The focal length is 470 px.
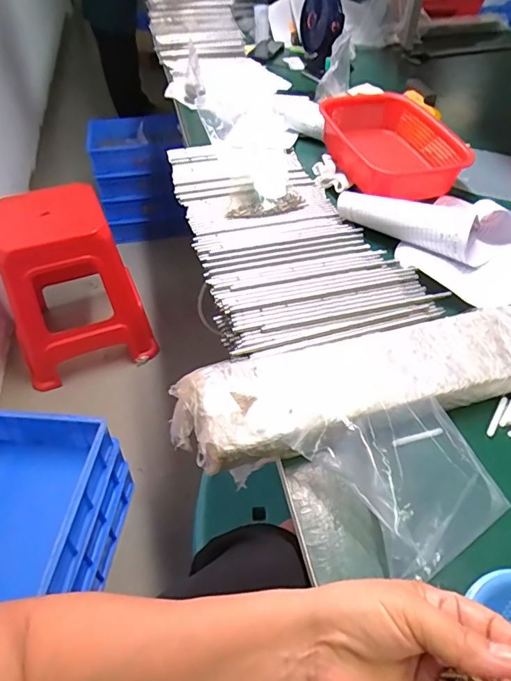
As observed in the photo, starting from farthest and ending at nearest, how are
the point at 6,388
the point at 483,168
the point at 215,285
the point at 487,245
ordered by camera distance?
the point at 6,388, the point at 483,168, the point at 487,245, the point at 215,285

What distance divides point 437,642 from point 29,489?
0.987 meters

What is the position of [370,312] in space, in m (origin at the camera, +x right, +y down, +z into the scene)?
(0.142, -0.034, 0.580)

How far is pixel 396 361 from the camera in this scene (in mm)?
513

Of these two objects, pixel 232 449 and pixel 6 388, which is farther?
pixel 6 388

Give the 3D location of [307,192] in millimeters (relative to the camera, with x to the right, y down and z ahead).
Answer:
(97, -276, 870)

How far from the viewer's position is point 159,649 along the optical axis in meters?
0.279

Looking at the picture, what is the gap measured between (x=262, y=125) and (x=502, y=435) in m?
0.808

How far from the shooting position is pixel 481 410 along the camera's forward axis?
519mm

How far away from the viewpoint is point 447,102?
1.601 m

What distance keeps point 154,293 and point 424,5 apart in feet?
4.275

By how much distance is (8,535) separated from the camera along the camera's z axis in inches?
38.47

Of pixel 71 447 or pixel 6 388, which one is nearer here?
pixel 71 447

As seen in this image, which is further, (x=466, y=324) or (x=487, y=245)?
(x=487, y=245)

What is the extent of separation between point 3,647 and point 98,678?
0.213 feet

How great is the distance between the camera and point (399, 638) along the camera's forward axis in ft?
0.842

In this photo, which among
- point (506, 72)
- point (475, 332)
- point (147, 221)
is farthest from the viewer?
point (147, 221)

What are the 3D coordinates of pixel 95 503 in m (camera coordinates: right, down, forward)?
(-0.334, 0.340, 0.971)

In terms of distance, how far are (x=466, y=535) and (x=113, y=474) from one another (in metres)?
0.848

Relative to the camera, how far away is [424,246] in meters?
0.694

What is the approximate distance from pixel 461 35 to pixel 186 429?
1.843 meters

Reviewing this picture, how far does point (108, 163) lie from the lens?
176.0cm

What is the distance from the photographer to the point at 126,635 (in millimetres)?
288
